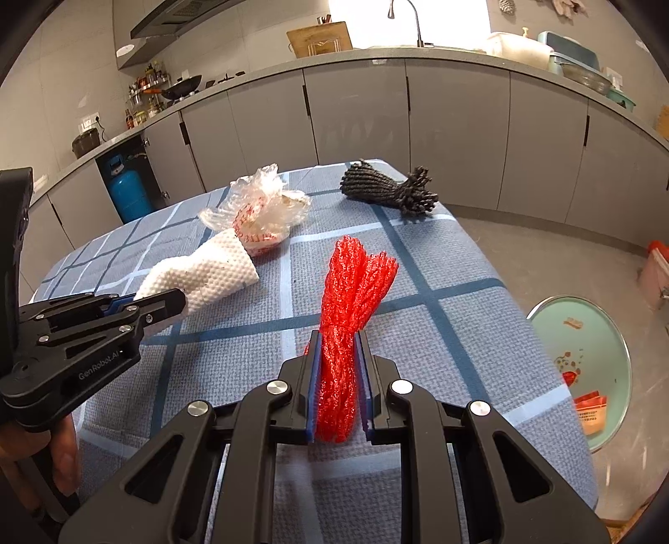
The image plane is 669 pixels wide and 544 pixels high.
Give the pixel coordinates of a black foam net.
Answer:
[387,184]

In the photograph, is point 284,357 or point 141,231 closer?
point 284,357

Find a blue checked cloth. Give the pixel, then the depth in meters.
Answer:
(460,301), 0.172 meters

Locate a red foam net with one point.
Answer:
(356, 289)

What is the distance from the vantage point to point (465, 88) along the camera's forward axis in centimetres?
69.4

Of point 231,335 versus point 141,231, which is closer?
point 231,335

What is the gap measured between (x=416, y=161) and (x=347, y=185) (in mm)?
846

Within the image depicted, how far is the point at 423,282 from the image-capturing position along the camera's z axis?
19.2 centimetres

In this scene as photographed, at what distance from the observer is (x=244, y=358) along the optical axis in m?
0.164

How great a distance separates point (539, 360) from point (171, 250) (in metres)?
0.387

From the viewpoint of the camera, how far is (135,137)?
4.012 feet

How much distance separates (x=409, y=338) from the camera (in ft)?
0.520

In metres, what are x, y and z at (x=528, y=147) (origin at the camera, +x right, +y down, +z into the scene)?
(0.794, -0.525, 0.740)

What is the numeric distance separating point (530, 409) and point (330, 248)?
209mm

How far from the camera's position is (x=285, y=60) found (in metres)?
1.200

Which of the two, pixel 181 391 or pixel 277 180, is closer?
pixel 181 391

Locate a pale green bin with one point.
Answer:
(586,360)

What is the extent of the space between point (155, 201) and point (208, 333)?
2.000 m

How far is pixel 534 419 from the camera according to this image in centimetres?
9.5

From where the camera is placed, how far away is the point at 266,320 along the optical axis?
0.613 feet

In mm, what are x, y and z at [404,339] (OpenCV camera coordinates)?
(45, 41, 159)
